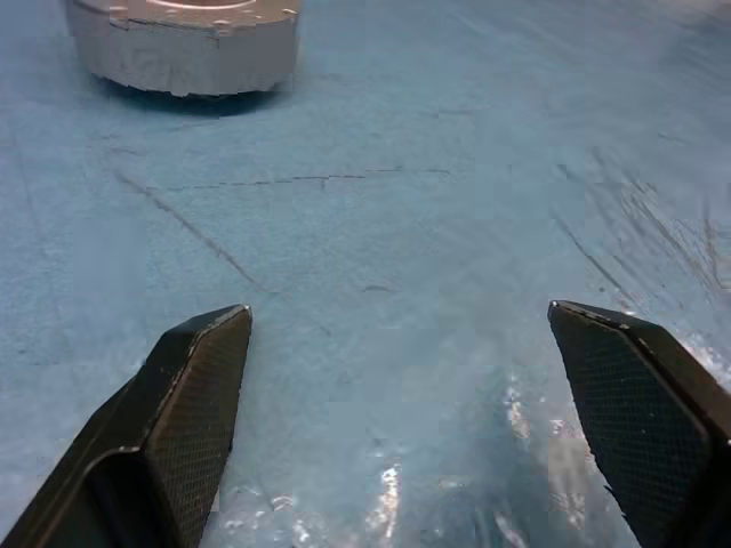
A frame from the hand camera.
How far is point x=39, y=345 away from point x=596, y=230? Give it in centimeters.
about 18.7 cm
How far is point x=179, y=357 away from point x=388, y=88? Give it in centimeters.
about 20.6 cm
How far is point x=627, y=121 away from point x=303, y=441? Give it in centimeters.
about 28.1 cm
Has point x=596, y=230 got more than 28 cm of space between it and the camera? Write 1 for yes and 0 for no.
0
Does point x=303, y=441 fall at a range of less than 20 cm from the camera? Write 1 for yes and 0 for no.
1
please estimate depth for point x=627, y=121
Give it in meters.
about 0.274 m
